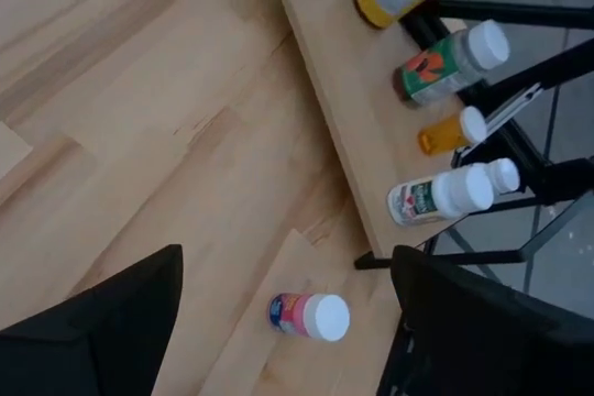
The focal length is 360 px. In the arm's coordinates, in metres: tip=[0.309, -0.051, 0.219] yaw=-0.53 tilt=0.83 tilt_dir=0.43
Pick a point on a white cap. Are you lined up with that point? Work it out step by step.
White cap: at (490, 47)
Where the gripper would land, going straight down: (125, 294)
Gap right in the picture ≈ 0.308 m
Gap up in the picture ≈ 0.252 m
Picture right, in the arm's axes = (cos(yaw), sin(yaw)) = (cos(-0.53), sin(-0.53)) = (0.863, -0.506)
Picture up, in the arm's axes = (-sin(yaw), cos(yaw)) = (0.506, 0.863)
Move = gap right · picture right + gap up · picture up = 0.308 · (0.863, -0.506) + 0.252 · (0.506, 0.863) = (0.393, 0.062) m
Goal = tip + move = (0.309, -0.051) + (0.393, 0.062) = (0.702, 0.011) m
Length of the move = √(0.393² + 0.062²) = 0.398 m
Lined up (within 0.02 m)? 0.398 ≥ 0.02, so no
